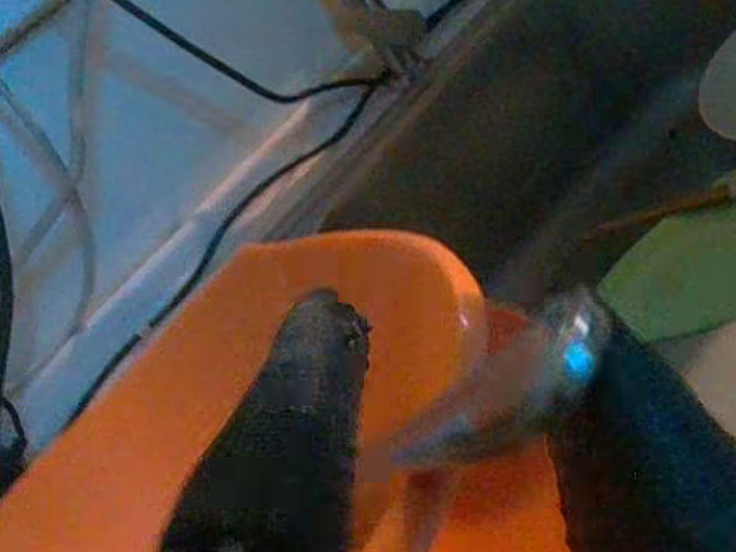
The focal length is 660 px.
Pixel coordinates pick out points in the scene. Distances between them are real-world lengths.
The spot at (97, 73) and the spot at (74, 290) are 149 mm apart.
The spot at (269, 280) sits 235 mm from the camera.
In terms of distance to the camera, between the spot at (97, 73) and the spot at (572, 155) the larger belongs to the spot at (572, 155).
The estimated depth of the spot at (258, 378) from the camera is 78 mm.
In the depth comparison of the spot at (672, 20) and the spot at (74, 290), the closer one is the spot at (74, 290).
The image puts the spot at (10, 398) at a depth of 440 mm.
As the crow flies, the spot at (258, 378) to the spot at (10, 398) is 431 mm.
